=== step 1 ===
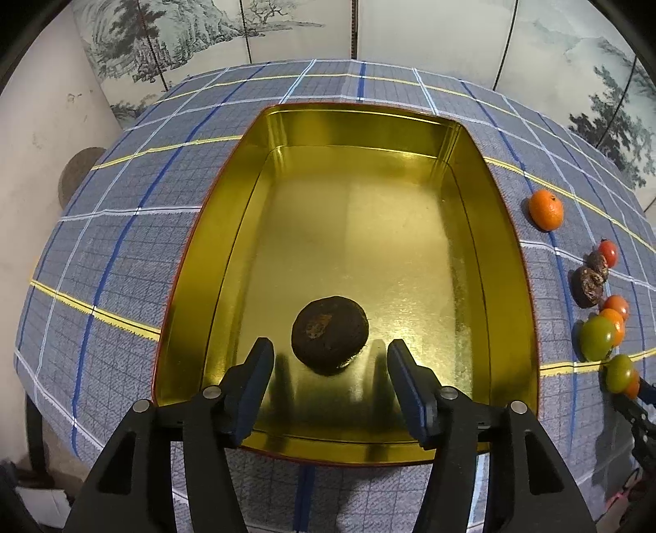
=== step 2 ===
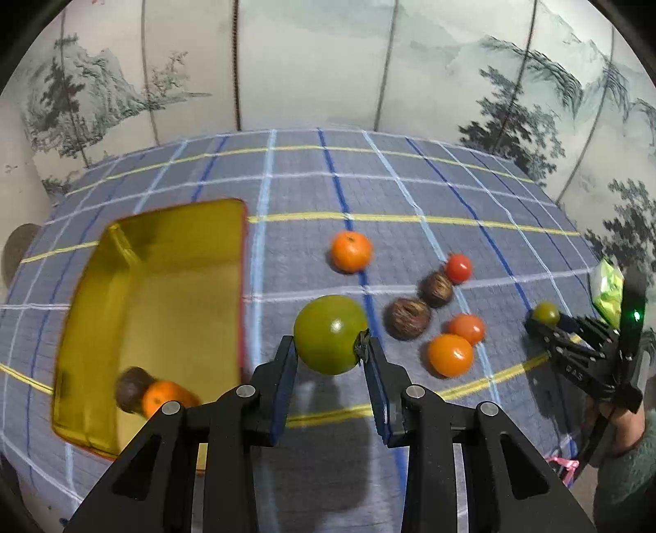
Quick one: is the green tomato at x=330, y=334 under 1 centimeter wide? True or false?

false

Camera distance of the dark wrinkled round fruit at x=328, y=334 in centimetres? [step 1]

11.4 centimeters

